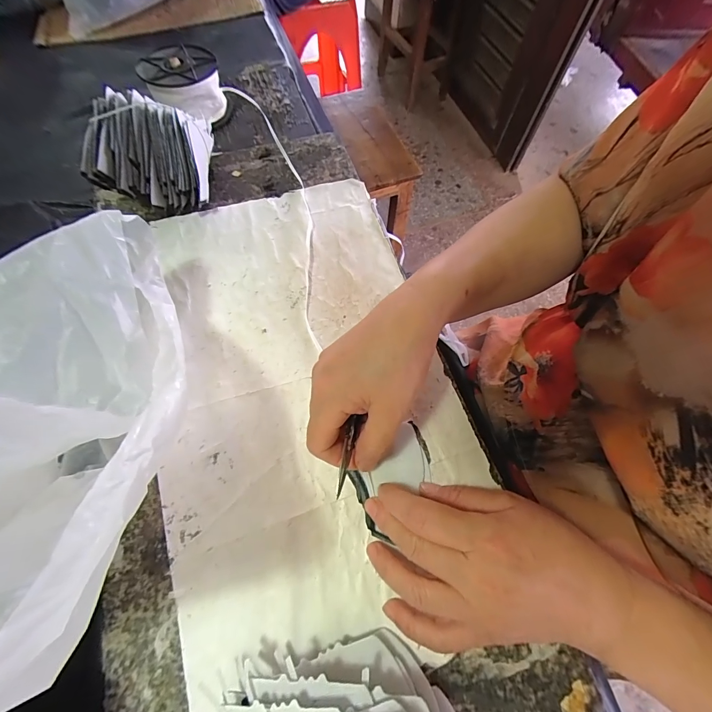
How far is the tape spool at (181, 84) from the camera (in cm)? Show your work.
Edge pixels: (135, 65), (227, 104)
True size ≈ 12.5 cm
Apparent size = sqrt((227 - 135)^2 + (104 - 65)^2) = 100 px
Focal length ≈ 340 px
Depth = focal length * true size / apparent size = 340 * 12.5 / 100 = 42.5 cm
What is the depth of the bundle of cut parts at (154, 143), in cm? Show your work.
Edge pixels: (84, 132), (209, 183)
True size ≈ 14.2 cm
Apparent size = sqrt((209 - 84)^2 + (183 - 132)^2) = 135 px
Depth = focal length * true size / apparent size = 340 * 14.2 / 135 = 35.8 cm
